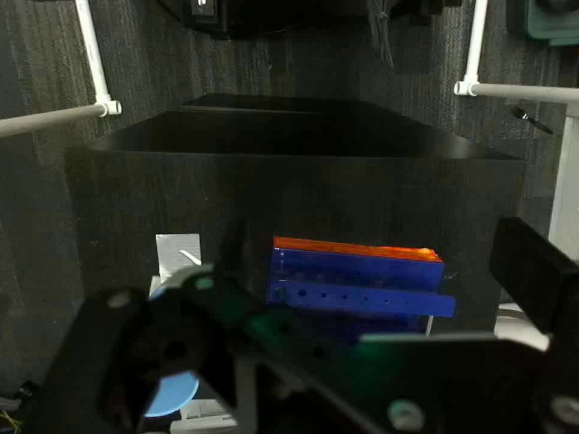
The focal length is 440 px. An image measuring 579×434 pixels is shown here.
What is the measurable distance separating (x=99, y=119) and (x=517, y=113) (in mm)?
1256

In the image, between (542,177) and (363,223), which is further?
(542,177)

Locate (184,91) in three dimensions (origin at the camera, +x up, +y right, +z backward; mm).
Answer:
(370, -307, -1314)

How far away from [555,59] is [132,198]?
1334mm

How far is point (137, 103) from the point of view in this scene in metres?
1.33

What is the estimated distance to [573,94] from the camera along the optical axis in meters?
0.86

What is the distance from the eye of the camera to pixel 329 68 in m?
1.29

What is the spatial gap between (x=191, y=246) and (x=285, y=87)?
36.37 inches

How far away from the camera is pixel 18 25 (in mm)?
1256

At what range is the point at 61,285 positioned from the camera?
1.51m

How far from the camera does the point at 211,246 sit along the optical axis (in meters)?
0.49

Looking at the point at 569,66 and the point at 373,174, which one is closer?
the point at 373,174

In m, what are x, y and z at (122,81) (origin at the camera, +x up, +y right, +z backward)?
(0.396, -0.486, -1.308)

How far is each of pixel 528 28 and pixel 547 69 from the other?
0.18 meters

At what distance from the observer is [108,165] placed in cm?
47.1

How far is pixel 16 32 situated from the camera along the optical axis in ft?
4.14

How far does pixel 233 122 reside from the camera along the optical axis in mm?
736

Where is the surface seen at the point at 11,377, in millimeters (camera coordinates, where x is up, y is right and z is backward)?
(-572, -986, -1606)

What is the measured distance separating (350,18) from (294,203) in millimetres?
967

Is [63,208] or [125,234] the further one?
[63,208]

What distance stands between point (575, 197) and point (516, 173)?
1.12 metres
